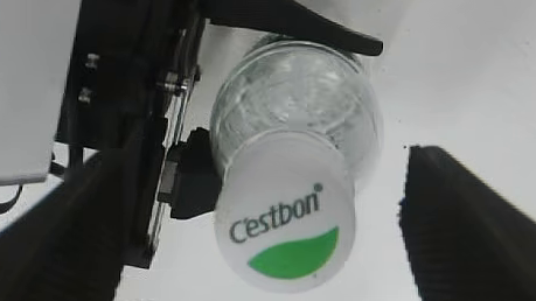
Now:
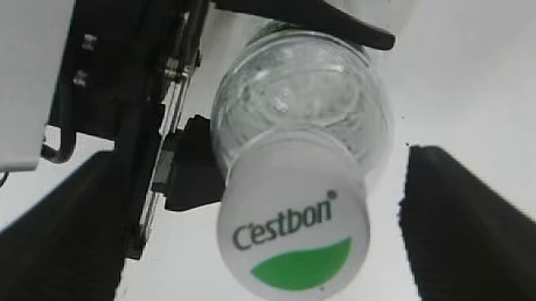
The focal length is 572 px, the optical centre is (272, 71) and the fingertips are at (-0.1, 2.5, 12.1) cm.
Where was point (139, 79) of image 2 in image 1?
[141, 94]
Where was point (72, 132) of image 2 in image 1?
[80, 147]
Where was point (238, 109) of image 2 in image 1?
[235, 115]
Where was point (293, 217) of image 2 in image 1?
[284, 210]
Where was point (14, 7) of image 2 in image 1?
[22, 30]
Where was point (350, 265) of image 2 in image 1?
[339, 252]
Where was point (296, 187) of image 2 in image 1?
[285, 182]
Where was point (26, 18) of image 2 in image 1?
[33, 39]
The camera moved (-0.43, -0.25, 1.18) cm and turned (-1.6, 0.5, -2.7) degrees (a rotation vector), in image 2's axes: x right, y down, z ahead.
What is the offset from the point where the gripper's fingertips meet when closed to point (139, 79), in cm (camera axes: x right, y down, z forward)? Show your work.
In image 1: (141, 94)
Lens distortion: small
Corrected for the turn = (141, 94) rotated by (1.6, -0.5, 2.7) degrees = (135, 72)
Parallax in y = 72 − 79 = -7 px, too small to triangulate
Estimated depth ≈ 20.2 cm
Right of the camera = (x − centre x) × depth ÷ focal length = (139 − 272) × 20.2 ÷ 572 = -4.7 cm
Down from the camera = (y − centre y) × depth ÷ focal length = (79 − 71) × 20.2 ÷ 572 = 0.3 cm
From the fingertips = (right, down, depth) − fingertips = (-4.7, 0.3, 20.2) − (-0.1, 2.5, 12.1) = (-4.6, -2.2, 8.1) cm
Between the fingers? no
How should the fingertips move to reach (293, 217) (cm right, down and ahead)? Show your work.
In image 1: (284, 210)
Lens distortion: small
Corrected for the turn = (284, 210) rotated by (1.6, -0.5, 2.7) degrees = (273, 193)
Parallax in y = 193 − 217 = -24 px
Pixels from centre = 193 − 71 = 122 px
Depth = (focal length × move down − pixels from centre × move ahead) ÷ parallax = (572 × (-0.25) − 122 × 1.18) ÷ (-24) = (-143 − 143.96) ÷ (-24) = -286.96 ÷ (-24) = 12.0 cm
Right of the camera = (x − centre x) × depth ÷ focal length = (293 − 272) × 12.0 ÷ 572 = 0.4 cm
Down from the camera = (y − centre y) × depth ÷ focal length = (217 − 71) × 12.0 ÷ 572 = 3.1 cm
From the fingertips = (right, down, depth) − fingertips = (0.4, 3.1, 12.0) − (-0.1, 2.5, 12.1) = (0.5, 0.6, -0.1) cm
Between the fingers? yes
